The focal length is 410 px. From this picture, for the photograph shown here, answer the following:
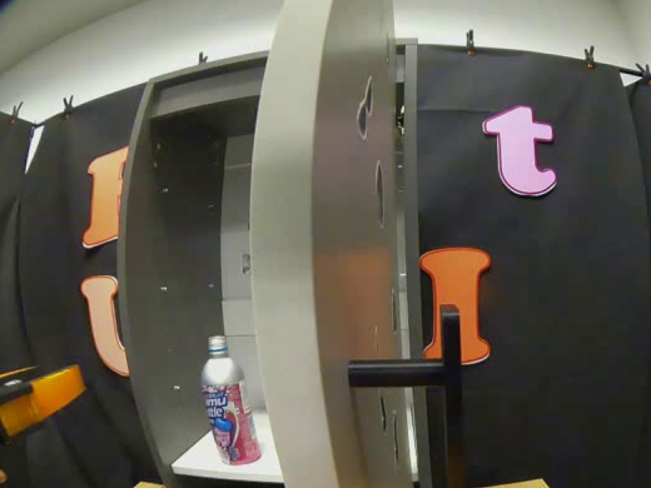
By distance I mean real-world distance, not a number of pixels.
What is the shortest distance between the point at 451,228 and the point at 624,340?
209 mm

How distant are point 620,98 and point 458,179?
227 millimetres

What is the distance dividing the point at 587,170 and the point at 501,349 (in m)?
0.216

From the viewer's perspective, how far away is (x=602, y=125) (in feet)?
1.057

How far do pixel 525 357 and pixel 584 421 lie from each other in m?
0.102

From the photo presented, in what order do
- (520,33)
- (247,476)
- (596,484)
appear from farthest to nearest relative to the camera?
(520,33) > (596,484) > (247,476)

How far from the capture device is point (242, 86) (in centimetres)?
20.1

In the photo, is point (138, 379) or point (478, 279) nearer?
point (138, 379)

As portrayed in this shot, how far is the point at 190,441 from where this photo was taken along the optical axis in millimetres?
207

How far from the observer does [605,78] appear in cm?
33.0

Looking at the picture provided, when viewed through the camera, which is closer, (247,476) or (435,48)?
(247,476)

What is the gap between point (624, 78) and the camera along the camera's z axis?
1.110 feet

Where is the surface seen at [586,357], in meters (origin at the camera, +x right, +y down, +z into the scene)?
(0.235, 0.114, 0.291)

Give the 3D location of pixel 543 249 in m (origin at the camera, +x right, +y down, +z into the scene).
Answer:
(0.191, 0.001, 0.315)

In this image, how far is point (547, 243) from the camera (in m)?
0.315

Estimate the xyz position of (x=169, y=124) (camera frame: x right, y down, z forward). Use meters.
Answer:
(-0.102, -0.086, 0.227)

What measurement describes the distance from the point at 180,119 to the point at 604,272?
375 mm

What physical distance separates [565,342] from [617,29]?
24.84 inches

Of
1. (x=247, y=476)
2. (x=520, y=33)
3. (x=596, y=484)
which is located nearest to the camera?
(x=247, y=476)

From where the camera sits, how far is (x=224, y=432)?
0.589 ft

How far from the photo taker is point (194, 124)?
0.823 ft

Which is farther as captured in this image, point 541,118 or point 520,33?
point 520,33

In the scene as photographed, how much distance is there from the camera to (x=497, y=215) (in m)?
0.326
